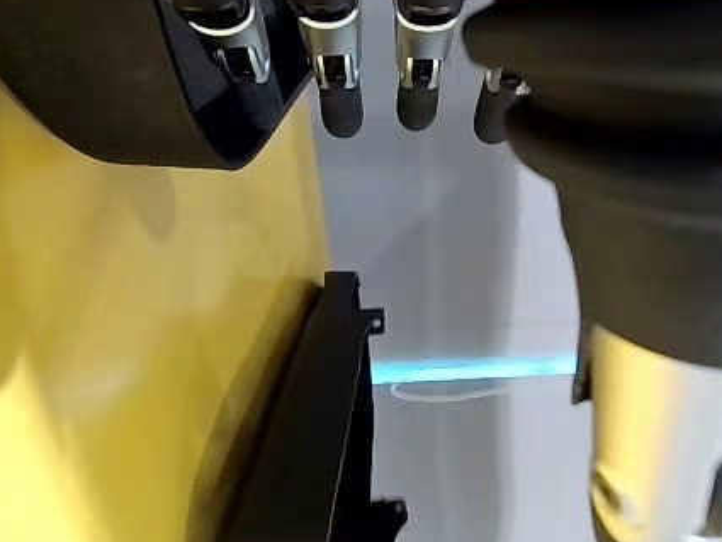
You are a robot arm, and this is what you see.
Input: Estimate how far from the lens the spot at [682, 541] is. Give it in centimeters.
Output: 7.6 centimeters.
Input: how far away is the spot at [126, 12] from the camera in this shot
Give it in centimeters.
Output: 10.3 centimeters.
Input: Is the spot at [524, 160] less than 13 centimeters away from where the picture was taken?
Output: Yes.
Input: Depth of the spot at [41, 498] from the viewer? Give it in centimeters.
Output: 12.9 centimeters.
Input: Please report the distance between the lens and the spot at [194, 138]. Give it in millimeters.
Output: 128 millimeters.
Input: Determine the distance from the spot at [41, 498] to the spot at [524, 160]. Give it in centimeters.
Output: 13.3 centimeters.
